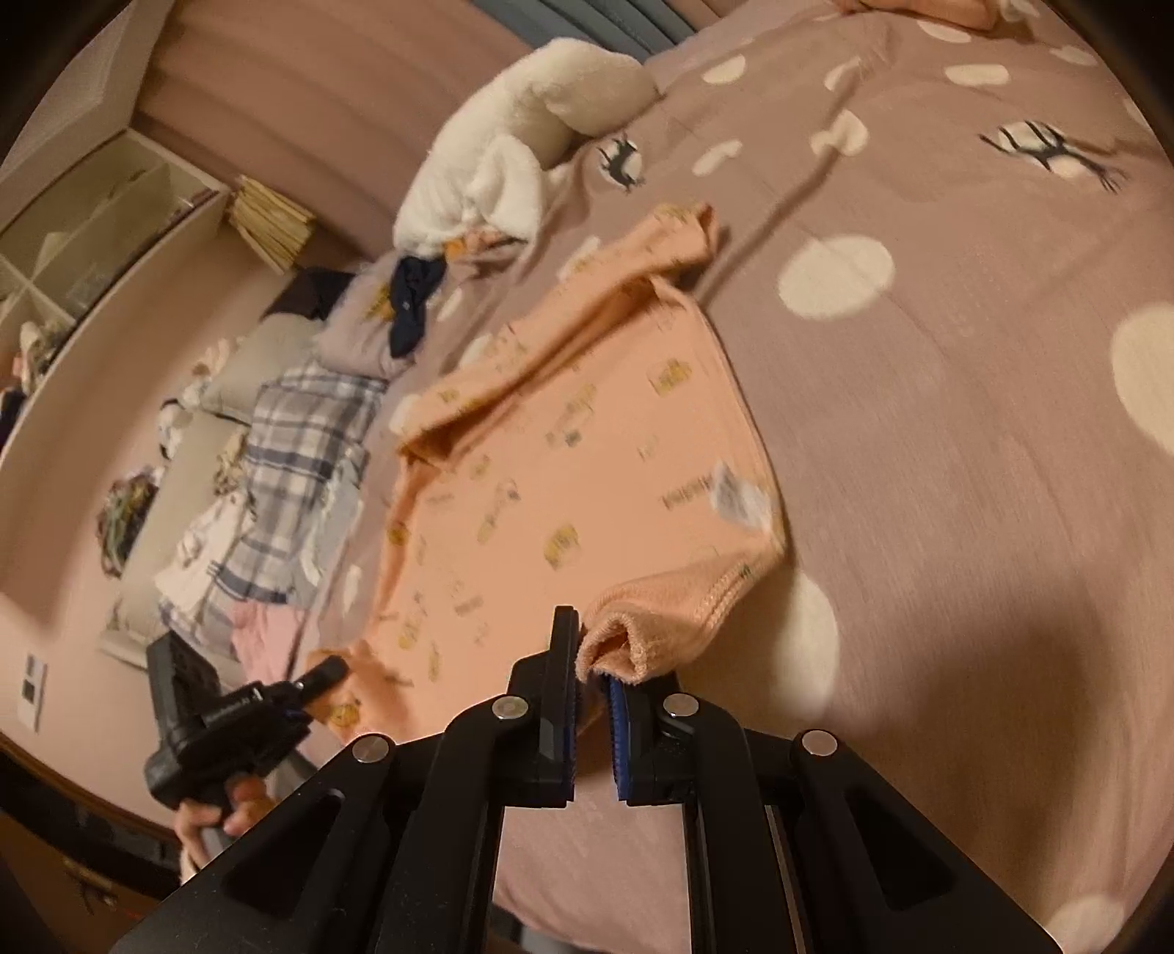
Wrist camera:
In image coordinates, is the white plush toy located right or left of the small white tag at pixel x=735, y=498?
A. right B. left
B.
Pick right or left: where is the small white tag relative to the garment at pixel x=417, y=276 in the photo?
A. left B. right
B.
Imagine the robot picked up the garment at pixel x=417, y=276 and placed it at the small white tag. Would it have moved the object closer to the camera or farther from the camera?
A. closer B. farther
A.
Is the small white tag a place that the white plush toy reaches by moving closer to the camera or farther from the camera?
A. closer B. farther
A.
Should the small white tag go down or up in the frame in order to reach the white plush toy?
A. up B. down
A.
